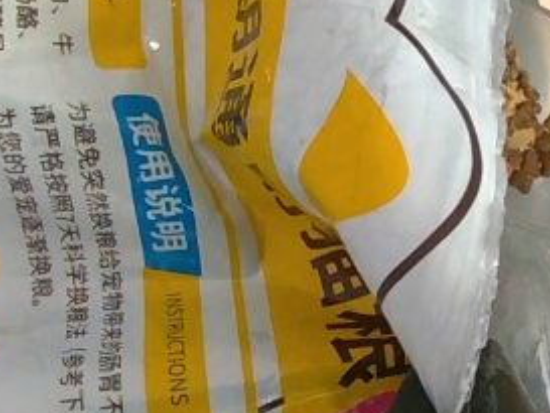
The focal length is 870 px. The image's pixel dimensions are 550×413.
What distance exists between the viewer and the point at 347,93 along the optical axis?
0.403 ft

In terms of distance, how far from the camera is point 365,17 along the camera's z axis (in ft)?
0.411

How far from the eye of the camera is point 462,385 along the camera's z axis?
0.113 meters

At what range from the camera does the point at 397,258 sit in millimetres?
115

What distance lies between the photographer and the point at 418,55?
0.402ft

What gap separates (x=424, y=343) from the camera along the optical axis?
0.111 m

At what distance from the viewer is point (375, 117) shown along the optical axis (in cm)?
12.0

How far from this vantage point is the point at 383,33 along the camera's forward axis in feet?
0.406

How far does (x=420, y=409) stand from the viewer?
0.354 feet
